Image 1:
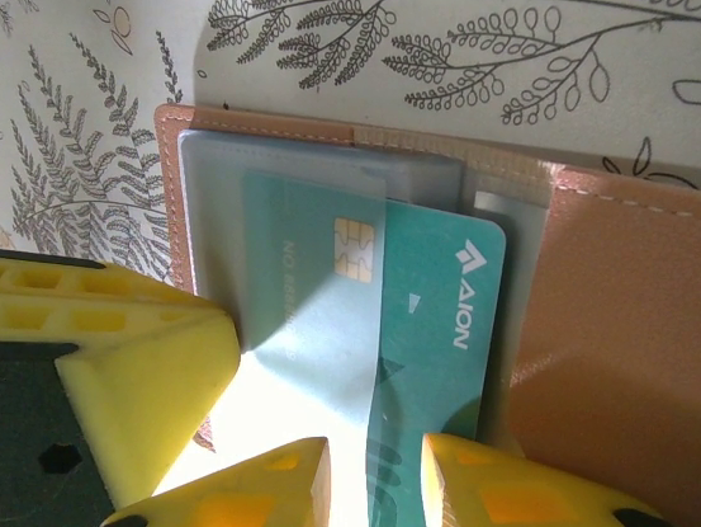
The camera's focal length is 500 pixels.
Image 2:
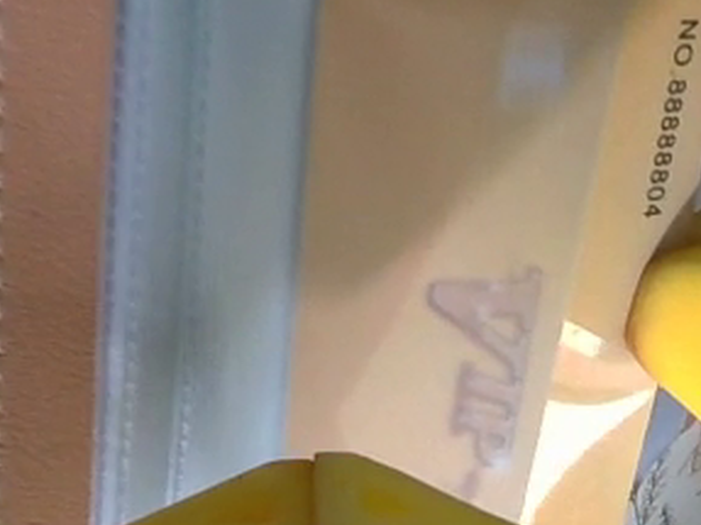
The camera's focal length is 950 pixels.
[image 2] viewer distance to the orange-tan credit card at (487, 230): 4.6 inches
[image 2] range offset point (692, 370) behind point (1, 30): 1.9 inches
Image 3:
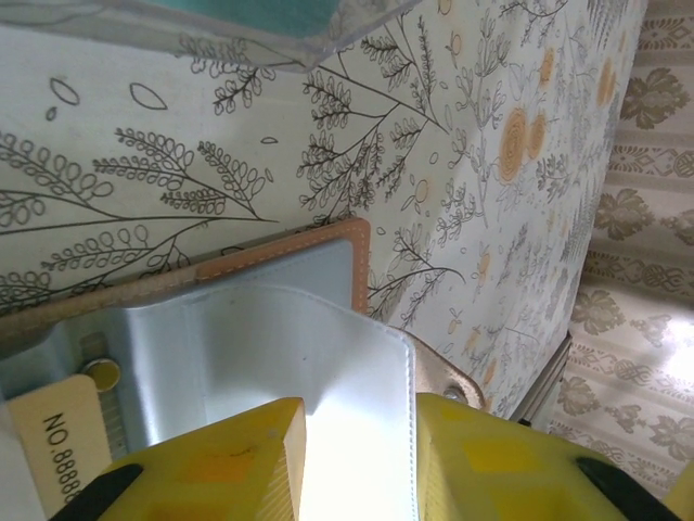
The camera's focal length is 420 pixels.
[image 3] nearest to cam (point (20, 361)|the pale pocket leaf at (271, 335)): Point (20, 361)
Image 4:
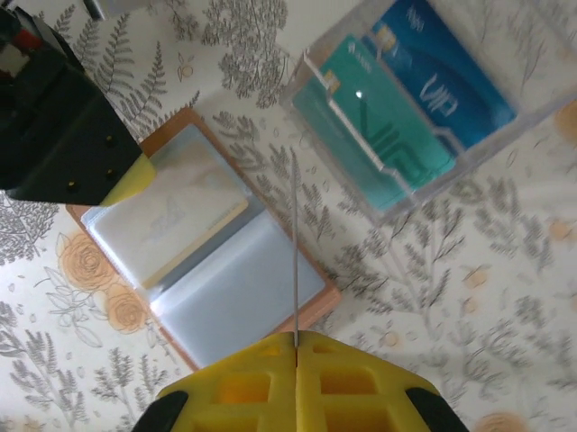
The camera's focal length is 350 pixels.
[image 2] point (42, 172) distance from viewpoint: 3.2 inches
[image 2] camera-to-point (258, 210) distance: 3.8 inches
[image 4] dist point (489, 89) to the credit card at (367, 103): 2.4 inches
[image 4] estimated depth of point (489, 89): 6.8 inches
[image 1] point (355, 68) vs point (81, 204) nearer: Point (355, 68)
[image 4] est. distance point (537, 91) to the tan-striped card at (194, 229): 9.4 inches
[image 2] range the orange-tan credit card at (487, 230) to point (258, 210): 1.3 inches
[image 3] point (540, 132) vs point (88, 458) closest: Point (88, 458)
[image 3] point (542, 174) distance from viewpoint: 11.3 inches
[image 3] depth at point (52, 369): 2.6 inches
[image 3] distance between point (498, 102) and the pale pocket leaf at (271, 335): 6.4 inches
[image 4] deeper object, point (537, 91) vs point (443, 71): Point (537, 91)
